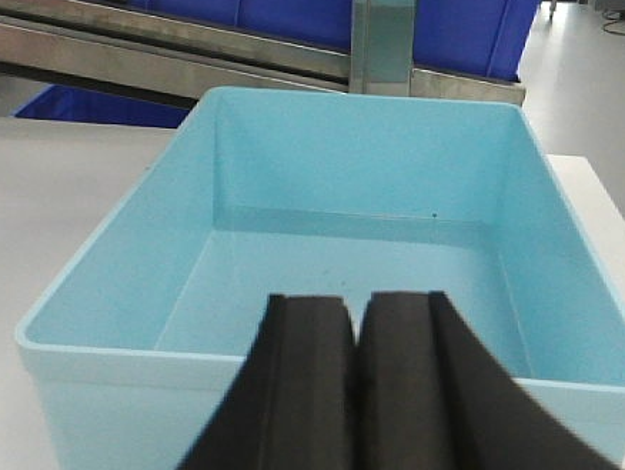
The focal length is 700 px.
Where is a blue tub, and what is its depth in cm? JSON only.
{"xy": [363, 160], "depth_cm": 55.9}
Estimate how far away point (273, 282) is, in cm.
48.7
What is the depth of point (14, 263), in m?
0.505
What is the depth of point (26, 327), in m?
0.271
